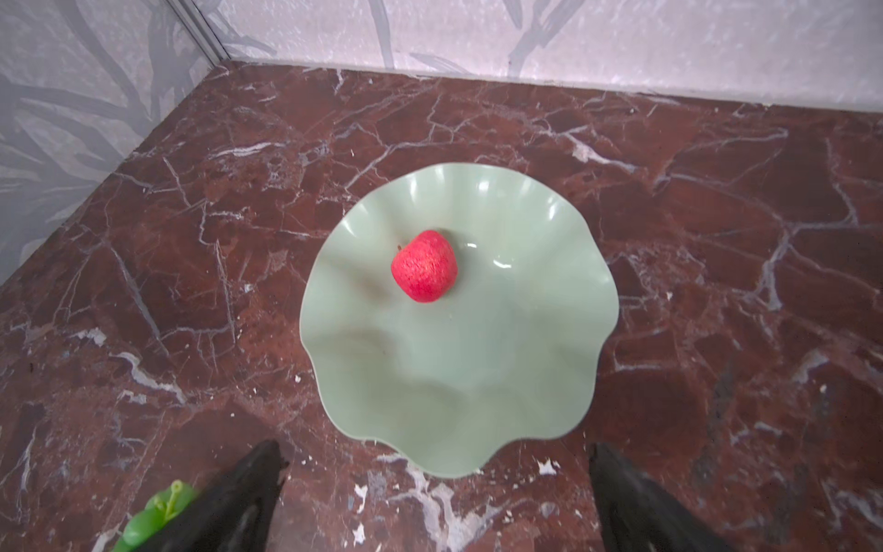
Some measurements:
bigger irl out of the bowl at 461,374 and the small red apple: the bowl
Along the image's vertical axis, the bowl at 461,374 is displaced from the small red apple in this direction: down.
